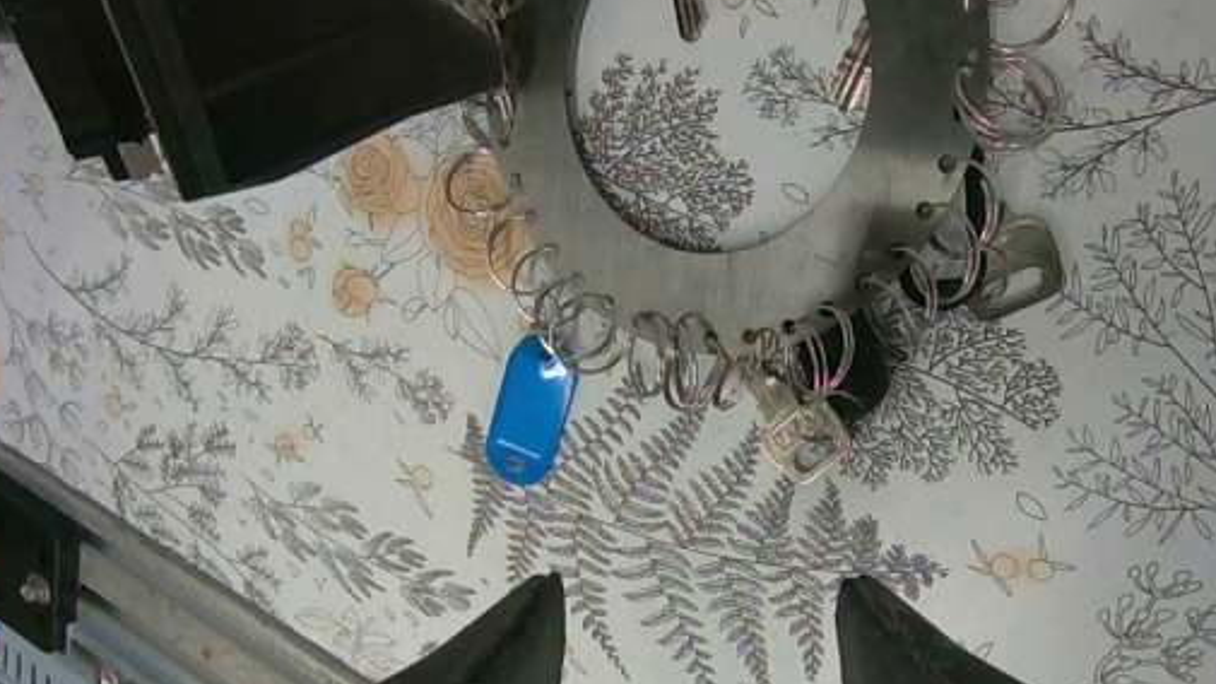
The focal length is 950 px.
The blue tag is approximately 24 millimeters in width.
